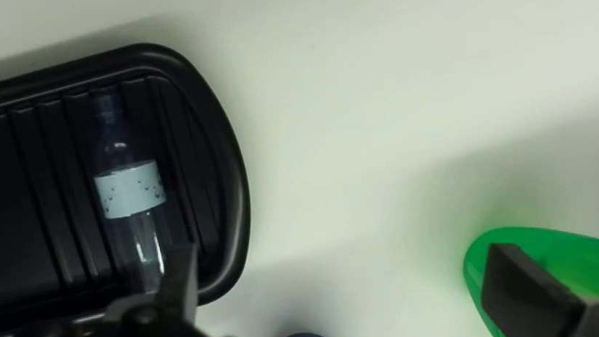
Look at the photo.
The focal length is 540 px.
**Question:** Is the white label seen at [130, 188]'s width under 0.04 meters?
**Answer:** yes

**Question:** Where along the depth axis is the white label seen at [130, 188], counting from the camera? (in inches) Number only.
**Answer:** 12

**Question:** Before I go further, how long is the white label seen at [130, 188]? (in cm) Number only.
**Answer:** 4

